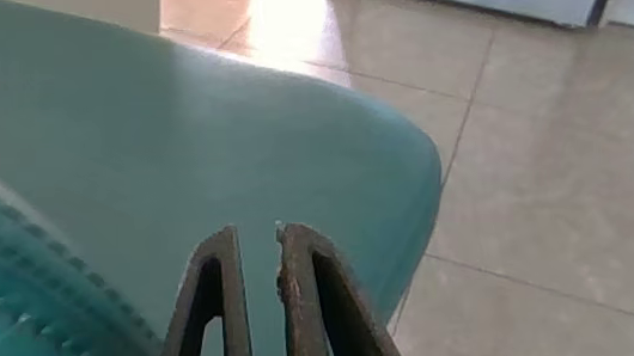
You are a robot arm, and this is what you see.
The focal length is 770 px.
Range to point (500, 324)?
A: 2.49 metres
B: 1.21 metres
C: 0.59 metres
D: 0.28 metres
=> B
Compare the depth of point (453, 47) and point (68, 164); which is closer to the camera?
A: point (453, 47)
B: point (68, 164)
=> B
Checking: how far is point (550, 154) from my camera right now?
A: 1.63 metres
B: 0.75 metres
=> A
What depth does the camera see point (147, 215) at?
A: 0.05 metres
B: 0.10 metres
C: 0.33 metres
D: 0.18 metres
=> C
